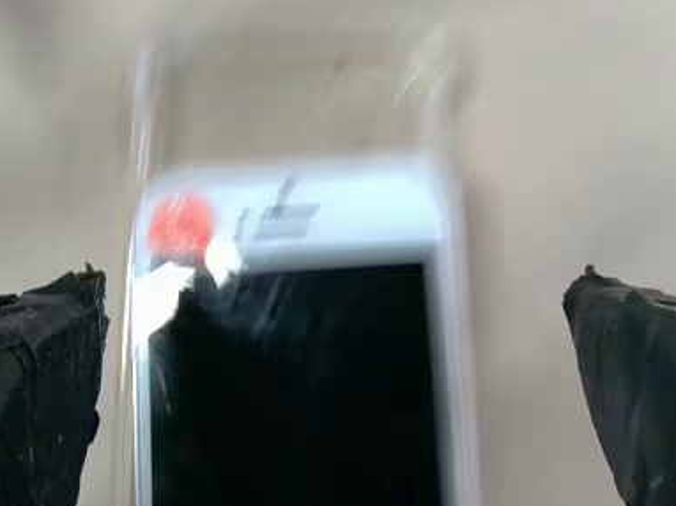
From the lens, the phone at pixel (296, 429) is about 11 centimeters away.
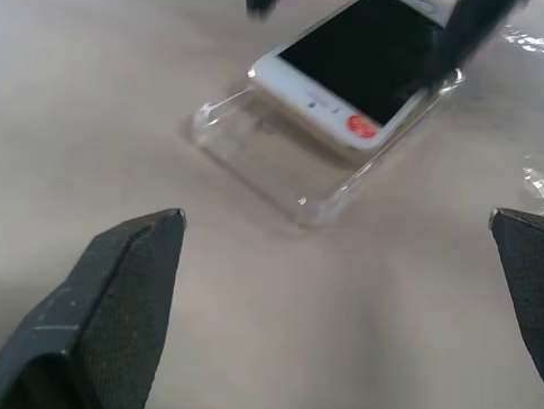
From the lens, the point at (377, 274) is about 13 centimeters away.
